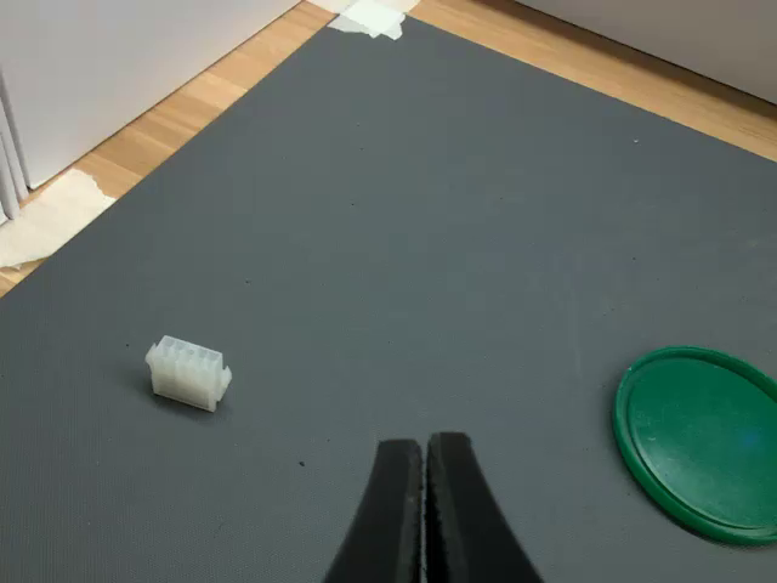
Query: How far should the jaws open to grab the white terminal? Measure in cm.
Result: around 3.1 cm
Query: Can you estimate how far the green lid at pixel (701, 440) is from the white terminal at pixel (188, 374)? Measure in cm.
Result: around 20.3 cm
